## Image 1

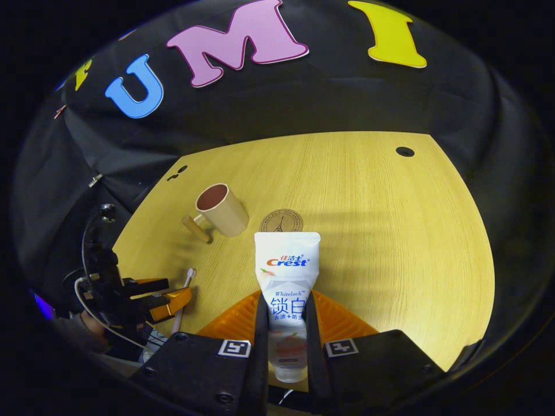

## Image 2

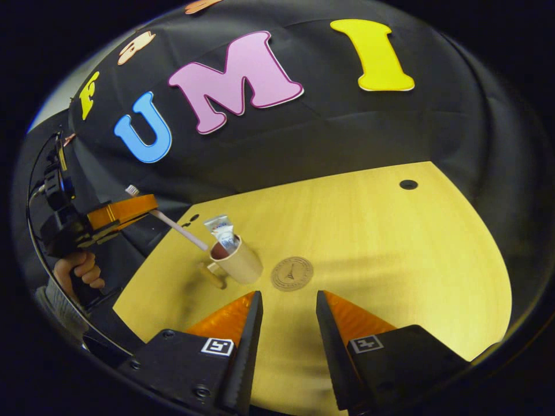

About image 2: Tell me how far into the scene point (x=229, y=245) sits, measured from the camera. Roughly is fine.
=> Roughly 33 centimetres.
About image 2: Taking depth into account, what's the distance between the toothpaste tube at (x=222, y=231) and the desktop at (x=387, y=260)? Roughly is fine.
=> Roughly 30 centimetres.
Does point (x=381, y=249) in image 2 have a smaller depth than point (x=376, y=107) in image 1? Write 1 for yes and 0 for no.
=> 1
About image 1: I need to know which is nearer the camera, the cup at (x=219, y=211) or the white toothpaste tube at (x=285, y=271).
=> The white toothpaste tube.
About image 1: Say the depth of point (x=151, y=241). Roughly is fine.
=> Roughly 48 centimetres.
